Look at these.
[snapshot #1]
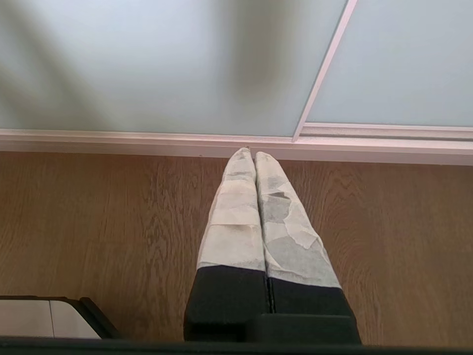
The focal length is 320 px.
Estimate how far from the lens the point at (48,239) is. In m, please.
Approx. 0.705 metres.
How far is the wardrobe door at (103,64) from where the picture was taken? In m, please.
Approx. 0.519 metres.
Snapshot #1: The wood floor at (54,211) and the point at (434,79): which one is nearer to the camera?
The point at (434,79).
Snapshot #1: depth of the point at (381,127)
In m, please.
Approx. 0.739 metres.
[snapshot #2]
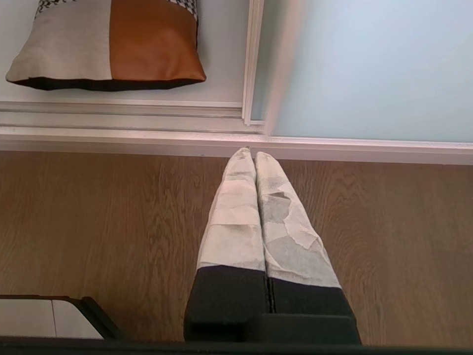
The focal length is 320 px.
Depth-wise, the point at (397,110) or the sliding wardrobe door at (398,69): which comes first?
The sliding wardrobe door at (398,69).
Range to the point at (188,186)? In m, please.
Approx. 0.767 metres.
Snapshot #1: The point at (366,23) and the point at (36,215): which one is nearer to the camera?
The point at (366,23).
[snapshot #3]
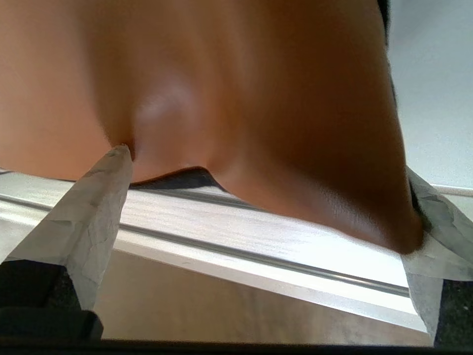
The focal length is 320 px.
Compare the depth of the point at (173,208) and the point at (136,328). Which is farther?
The point at (136,328).
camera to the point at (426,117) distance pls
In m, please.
Approx. 0.162 metres.
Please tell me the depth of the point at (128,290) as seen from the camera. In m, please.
Approx. 0.402 metres.
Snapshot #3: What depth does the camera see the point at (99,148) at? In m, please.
Approx. 0.133 metres.
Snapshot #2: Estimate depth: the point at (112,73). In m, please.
Approx. 0.681 metres.
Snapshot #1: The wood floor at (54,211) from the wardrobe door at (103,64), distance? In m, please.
Approx. 0.401 metres.
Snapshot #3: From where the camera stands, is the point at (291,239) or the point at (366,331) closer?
The point at (291,239).
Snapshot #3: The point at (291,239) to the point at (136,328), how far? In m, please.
Approx. 0.315 metres.
